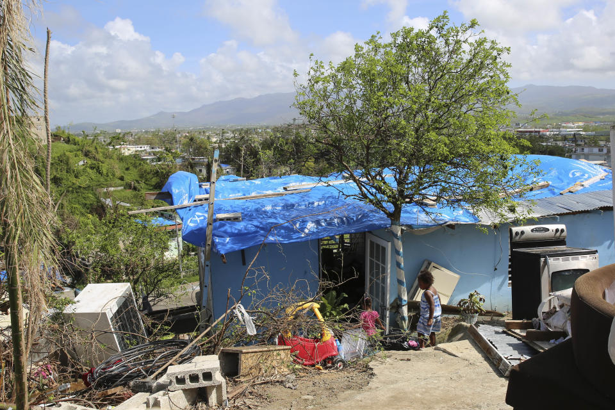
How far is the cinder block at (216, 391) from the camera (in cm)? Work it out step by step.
Opposite edges: (221, 376), (221, 406)
Physical size ≈ 30.3 cm
Size in pixels = 406 - 376 = 30 px
Focal length ≈ 430 px
Depth = focal length · physical size / size in pixels = 430 · 30.3 / 30 = 434.3 cm
